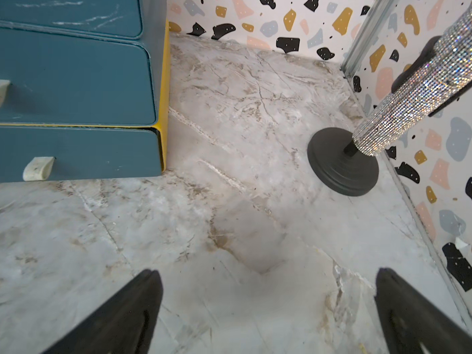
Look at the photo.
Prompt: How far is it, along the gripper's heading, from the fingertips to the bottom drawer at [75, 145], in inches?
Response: 4.4 in.

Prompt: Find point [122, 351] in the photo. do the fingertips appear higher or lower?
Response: Higher.

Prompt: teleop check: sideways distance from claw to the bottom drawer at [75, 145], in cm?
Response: 16.8 cm to the left.

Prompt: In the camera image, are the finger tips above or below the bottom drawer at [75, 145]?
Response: Below.

